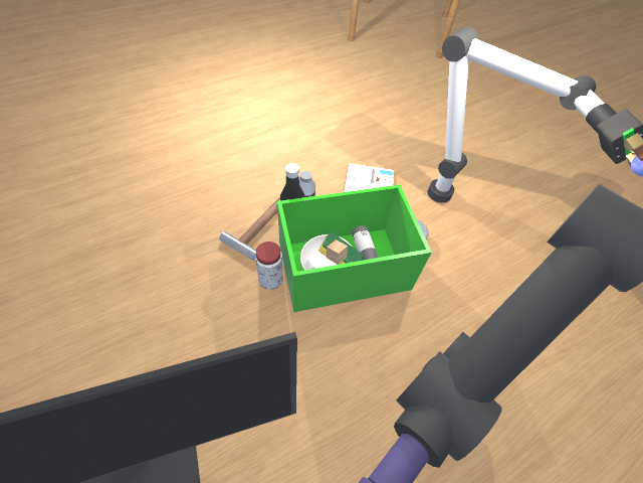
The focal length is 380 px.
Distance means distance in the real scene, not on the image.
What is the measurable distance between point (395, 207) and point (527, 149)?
65.6 cm

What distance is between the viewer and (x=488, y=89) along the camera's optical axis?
58.57 inches

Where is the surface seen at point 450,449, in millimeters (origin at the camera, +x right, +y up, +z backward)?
(157, -253, -465)

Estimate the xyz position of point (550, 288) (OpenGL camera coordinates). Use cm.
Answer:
(27.4, -5.6, -45.7)

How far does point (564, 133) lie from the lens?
135.4 cm

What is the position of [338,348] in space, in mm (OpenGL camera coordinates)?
(37, -240, -857)

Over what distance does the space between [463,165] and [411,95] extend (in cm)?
52.7

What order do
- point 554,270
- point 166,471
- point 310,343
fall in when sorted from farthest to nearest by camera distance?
point 310,343 → point 166,471 → point 554,270

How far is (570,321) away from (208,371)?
0.423 meters

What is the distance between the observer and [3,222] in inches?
39.34

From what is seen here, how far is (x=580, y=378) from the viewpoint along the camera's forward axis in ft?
2.784

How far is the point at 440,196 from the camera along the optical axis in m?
1.104

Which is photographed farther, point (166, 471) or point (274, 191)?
point (274, 191)

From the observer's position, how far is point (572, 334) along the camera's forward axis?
90.9cm

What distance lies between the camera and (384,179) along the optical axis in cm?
115.3

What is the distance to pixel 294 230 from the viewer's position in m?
0.965

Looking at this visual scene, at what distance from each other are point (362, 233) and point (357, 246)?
0.109 ft

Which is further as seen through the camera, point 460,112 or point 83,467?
point 460,112

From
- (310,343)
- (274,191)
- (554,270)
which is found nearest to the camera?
(554,270)

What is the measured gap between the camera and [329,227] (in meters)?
0.988

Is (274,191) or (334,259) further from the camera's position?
(274,191)

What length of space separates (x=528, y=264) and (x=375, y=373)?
0.528m

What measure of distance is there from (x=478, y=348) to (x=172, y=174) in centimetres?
97.2
